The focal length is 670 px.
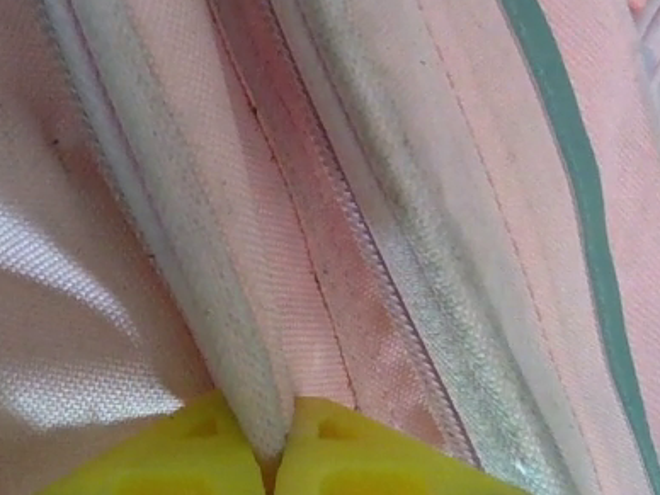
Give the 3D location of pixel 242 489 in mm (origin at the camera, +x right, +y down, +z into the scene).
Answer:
(-9, 24, 69)

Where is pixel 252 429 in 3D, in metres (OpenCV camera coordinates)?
(-0.009, 0.022, 0.082)

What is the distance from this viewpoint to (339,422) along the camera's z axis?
85 mm

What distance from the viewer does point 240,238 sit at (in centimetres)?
7.8

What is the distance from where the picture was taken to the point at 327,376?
9.5cm

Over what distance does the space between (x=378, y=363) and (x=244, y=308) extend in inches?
1.17

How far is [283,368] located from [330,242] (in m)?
0.02

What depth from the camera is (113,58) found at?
68mm

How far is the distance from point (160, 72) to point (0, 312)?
3.7 centimetres

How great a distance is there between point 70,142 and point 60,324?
0.91 inches

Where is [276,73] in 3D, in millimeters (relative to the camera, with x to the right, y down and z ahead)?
(-7, -23, 86)

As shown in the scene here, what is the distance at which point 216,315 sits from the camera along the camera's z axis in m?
0.08

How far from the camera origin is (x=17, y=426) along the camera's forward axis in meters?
0.08

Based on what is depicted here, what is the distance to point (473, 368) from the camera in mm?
97

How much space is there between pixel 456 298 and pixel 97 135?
0.05 m

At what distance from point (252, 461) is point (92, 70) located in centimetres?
4.6

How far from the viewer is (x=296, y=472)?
0.236 ft

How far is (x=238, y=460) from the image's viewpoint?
0.243ft
